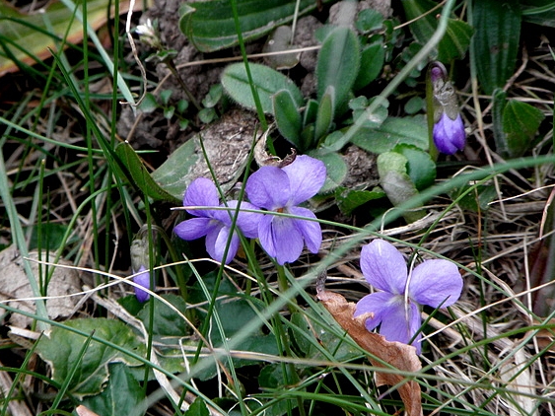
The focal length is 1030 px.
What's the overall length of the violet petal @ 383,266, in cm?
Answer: 1.2 cm.
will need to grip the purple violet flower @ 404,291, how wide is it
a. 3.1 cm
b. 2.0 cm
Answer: b.
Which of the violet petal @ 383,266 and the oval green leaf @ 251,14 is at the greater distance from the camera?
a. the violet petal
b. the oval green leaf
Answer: b.
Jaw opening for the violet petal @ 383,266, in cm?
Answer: 0.9 cm.
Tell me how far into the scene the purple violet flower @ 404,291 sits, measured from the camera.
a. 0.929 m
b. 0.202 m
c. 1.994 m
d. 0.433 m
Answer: b.
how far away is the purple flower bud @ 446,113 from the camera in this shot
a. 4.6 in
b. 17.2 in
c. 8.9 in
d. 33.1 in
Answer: c.
